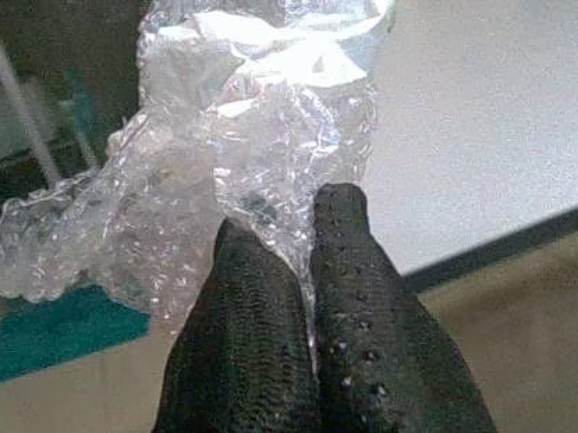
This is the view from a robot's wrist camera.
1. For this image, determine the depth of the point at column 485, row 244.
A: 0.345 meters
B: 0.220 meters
A
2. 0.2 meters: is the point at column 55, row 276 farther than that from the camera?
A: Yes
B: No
B
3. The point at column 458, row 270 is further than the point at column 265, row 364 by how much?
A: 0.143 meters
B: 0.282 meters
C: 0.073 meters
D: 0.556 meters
B
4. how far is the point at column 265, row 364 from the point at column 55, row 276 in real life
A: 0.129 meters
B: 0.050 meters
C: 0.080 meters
C
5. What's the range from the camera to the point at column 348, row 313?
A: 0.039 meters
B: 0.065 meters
B
